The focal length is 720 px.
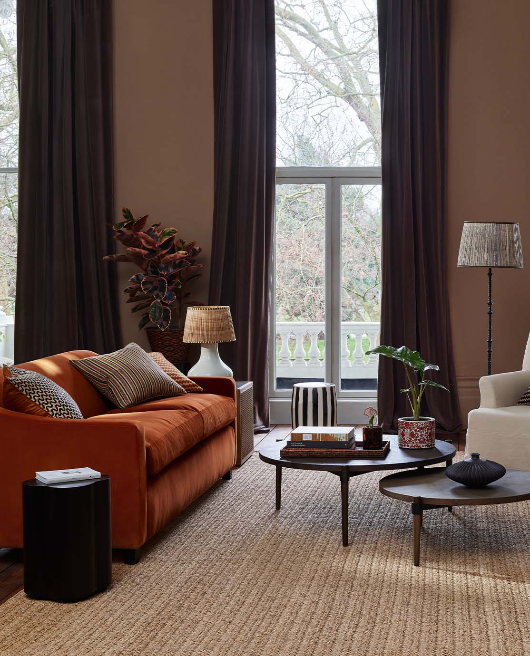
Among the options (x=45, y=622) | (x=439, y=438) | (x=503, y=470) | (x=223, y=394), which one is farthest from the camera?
(x=439, y=438)

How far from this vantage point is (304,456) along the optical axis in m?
3.31

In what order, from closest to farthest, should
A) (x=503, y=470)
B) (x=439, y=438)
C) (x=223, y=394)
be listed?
1. (x=503, y=470)
2. (x=223, y=394)
3. (x=439, y=438)

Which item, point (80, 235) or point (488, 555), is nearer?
point (488, 555)

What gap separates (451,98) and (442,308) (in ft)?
5.52

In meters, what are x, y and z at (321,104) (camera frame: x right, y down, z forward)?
(0.48, -1.88, 6.04)

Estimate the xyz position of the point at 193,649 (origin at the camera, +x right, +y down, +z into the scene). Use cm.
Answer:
(-22, 99, 221)

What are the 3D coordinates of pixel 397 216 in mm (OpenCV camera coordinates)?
(1058, -892, 5723)

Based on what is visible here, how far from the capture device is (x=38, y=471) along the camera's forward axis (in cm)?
284

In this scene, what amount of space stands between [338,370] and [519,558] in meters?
3.31

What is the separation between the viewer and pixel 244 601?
2.56 metres

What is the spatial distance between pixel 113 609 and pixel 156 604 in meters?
0.15

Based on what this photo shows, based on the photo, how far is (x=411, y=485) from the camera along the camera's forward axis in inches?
120

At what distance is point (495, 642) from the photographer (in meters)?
2.23

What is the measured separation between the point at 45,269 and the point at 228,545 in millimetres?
3572

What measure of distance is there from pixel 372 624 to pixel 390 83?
4478 mm

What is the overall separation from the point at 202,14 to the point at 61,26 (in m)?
1.16

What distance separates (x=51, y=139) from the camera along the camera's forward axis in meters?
5.97

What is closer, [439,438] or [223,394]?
[223,394]

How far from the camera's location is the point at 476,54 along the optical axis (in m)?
5.71

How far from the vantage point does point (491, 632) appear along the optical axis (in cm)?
230

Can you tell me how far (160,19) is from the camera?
596cm

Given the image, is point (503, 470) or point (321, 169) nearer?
point (503, 470)
